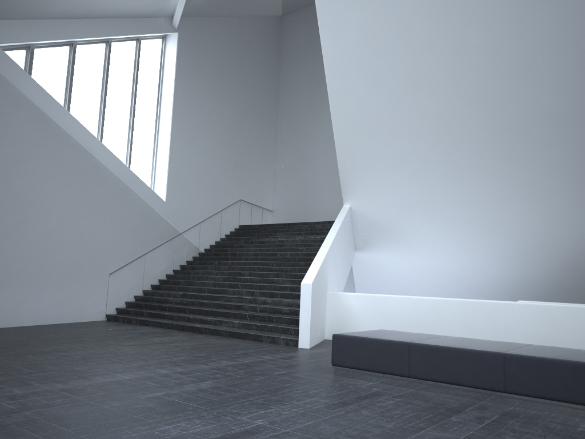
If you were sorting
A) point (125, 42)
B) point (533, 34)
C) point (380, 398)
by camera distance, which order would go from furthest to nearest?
point (125, 42) → point (533, 34) → point (380, 398)

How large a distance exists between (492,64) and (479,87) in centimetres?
59

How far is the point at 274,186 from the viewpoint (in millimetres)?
24743

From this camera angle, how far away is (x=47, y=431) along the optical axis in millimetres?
4012

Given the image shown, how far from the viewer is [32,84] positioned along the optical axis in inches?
466

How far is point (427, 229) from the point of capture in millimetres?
14348

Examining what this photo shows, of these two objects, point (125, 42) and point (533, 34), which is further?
point (125, 42)

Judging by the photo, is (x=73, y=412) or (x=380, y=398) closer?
(x=73, y=412)

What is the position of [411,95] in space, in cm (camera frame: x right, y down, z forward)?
(267, -278, 1135)

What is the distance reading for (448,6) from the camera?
30.8ft

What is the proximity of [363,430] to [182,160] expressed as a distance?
14.4m

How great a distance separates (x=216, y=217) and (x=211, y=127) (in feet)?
11.3

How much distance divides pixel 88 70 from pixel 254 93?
953 cm

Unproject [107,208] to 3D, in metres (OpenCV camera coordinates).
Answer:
(-5.15, -0.29, 14.12)

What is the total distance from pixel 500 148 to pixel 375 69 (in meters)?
3.24

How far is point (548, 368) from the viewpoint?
544 cm

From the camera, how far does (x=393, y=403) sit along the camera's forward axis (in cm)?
552

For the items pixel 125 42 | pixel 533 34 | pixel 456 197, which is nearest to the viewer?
pixel 533 34

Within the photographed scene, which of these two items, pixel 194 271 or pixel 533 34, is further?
pixel 194 271

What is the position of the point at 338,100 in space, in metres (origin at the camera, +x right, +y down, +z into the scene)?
(1.16, -3.01, 12.81)

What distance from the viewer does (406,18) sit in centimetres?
1008

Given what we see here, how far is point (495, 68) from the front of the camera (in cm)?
972

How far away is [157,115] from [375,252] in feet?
28.3
